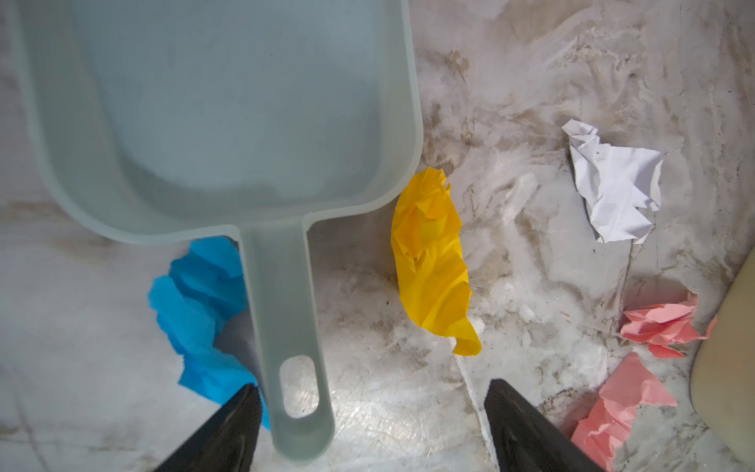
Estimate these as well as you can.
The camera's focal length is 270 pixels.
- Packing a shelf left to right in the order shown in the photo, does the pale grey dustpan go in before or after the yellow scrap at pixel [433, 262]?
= before
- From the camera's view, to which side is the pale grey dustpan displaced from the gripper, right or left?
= left
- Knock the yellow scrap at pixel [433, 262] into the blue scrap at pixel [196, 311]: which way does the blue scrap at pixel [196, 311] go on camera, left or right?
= left
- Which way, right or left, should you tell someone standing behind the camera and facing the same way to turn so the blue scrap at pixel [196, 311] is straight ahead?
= left
